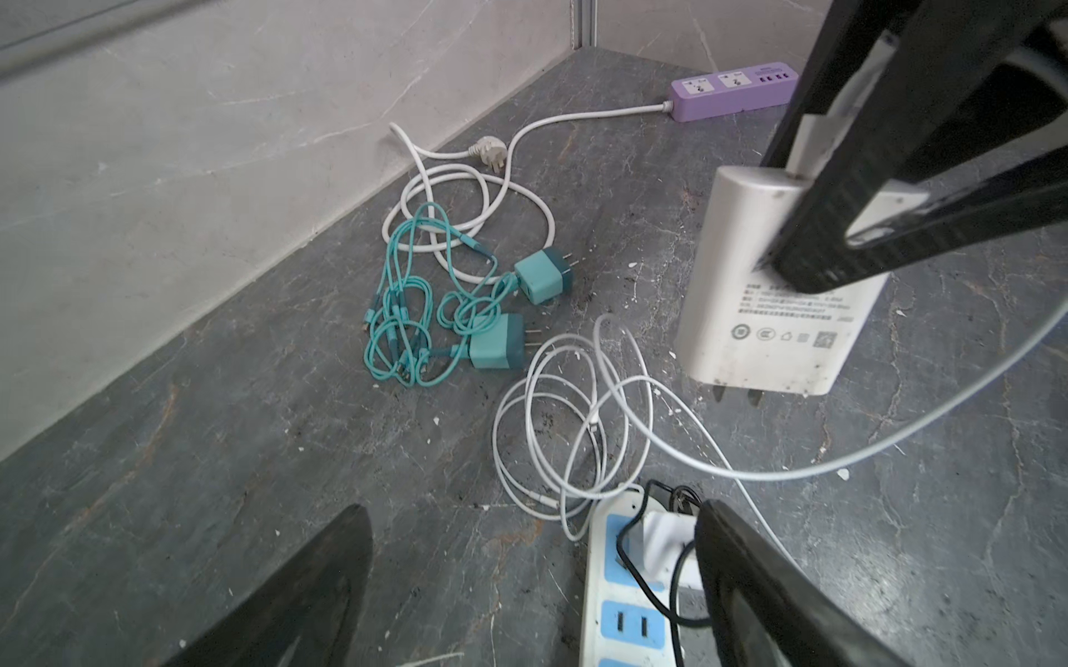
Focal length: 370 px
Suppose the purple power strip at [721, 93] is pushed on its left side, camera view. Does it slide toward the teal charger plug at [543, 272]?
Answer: no
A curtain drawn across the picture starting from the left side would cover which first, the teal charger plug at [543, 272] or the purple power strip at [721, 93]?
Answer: the teal charger plug
